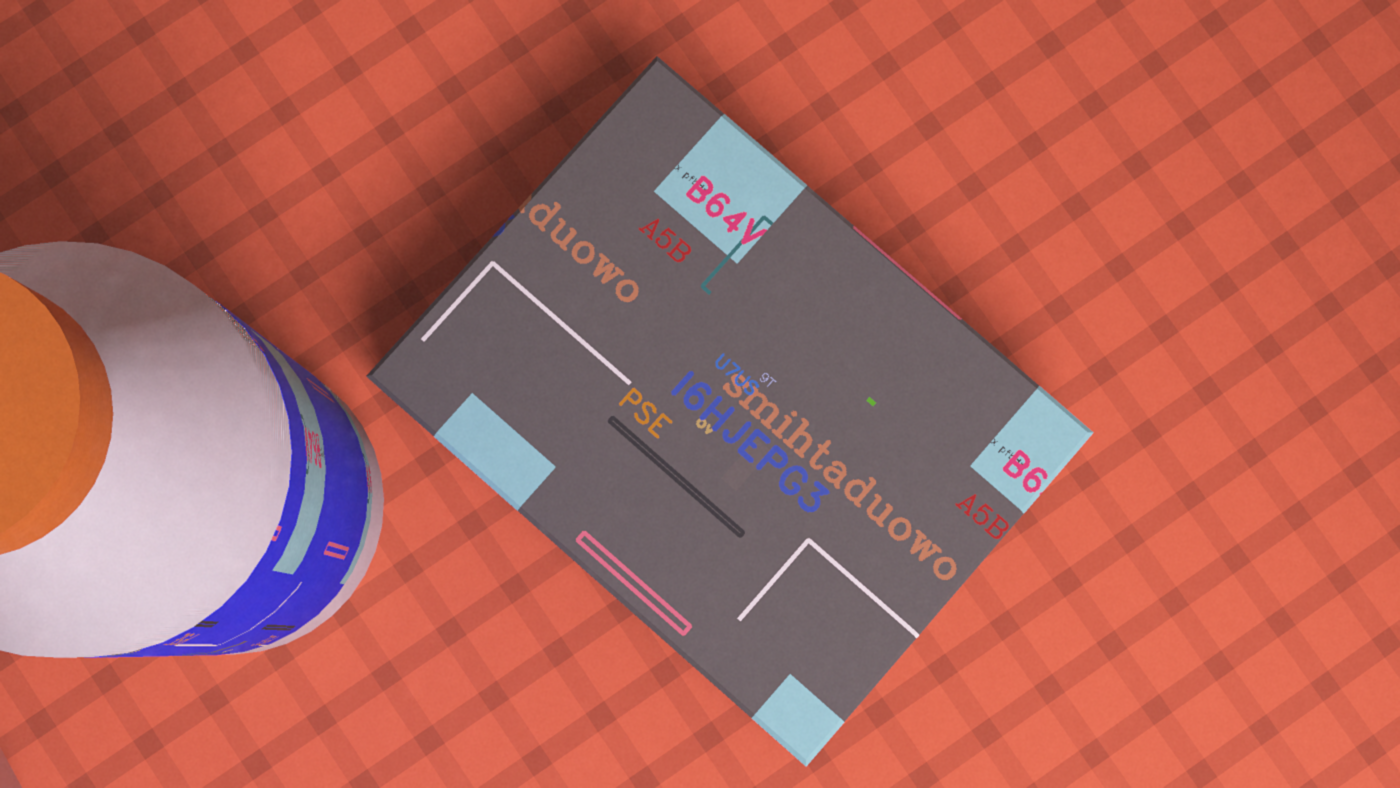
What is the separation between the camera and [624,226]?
0.34m

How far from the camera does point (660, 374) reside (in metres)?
0.34

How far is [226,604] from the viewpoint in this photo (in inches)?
10.83

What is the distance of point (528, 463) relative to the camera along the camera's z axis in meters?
0.34

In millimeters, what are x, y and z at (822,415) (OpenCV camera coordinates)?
(20, 3, 341)

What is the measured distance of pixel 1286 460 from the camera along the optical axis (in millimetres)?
369

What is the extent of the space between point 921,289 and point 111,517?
150mm

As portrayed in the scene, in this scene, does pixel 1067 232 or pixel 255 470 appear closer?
pixel 255 470

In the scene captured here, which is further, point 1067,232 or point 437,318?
point 1067,232

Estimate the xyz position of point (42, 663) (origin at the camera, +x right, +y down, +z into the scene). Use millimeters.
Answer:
(-111, 46, 362)

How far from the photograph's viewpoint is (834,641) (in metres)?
0.34

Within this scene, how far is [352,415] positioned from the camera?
36.1 centimetres

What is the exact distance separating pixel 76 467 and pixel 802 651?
14.6cm

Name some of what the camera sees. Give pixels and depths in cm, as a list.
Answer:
- box (730, 408): 34.1 cm

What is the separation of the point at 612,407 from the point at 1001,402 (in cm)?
6.2

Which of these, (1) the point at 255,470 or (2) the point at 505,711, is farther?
(2) the point at 505,711

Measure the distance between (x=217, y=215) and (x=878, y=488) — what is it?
12.5 cm

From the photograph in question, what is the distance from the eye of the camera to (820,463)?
1.115 feet
